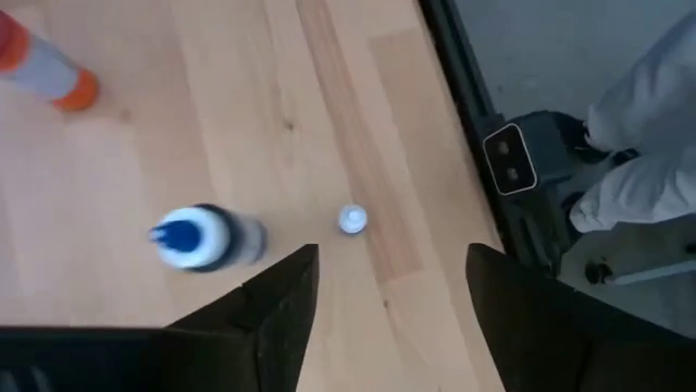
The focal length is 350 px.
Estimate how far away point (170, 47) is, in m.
0.265
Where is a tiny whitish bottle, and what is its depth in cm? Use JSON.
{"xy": [350, 219], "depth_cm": 21.6}
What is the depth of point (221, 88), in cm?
26.3
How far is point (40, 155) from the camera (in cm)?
24.5
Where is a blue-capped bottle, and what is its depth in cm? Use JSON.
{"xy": [203, 239], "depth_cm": 15.0}
